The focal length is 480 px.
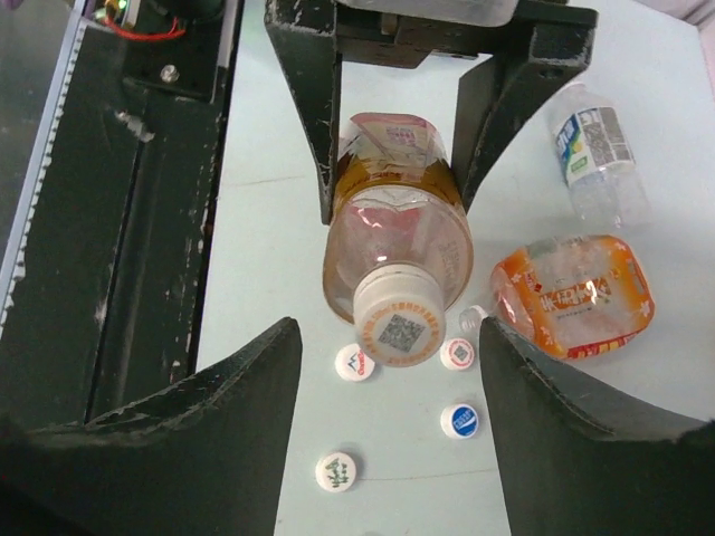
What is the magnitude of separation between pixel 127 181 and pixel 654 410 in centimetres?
40.2

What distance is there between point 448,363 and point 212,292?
21.1 centimetres

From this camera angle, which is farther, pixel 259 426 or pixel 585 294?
pixel 585 294

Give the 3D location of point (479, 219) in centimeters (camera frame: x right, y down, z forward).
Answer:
(12.8, -5.1, 49.5)

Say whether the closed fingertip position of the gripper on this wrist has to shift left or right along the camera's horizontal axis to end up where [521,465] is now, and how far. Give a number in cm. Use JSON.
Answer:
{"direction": "right", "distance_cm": 2.4}

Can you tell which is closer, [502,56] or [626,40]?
[502,56]

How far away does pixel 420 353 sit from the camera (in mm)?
157

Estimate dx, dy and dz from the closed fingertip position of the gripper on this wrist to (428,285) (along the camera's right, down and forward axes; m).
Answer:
(0.013, -0.013, 0.005)

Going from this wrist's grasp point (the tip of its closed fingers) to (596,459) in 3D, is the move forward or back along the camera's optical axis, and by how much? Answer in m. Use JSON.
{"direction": "back", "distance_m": 0.090}

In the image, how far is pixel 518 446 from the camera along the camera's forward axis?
0.319 ft

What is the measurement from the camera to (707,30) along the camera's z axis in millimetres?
747

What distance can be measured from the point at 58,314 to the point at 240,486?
0.318 meters

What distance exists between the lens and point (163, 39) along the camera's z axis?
0.434 m

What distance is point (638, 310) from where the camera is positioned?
17.23 inches

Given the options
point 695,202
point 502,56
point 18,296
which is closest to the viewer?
point 502,56

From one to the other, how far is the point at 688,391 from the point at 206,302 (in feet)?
1.723

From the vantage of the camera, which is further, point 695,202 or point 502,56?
point 695,202

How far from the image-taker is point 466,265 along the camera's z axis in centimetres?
18.9

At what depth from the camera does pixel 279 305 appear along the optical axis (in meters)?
0.404

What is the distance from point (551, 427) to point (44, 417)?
0.356 metres

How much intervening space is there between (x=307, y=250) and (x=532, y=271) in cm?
21.2

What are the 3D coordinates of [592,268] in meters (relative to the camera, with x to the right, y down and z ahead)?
(0.228, 0.001, 0.450)

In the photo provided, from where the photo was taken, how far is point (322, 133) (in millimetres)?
197

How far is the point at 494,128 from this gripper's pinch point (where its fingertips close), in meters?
0.095

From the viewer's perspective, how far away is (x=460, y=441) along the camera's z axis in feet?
1.371

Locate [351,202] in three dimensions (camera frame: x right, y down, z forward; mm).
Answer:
(-2, -24, 182)

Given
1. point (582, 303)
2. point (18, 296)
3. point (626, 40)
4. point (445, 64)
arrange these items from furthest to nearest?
point (626, 40)
point (445, 64)
point (582, 303)
point (18, 296)
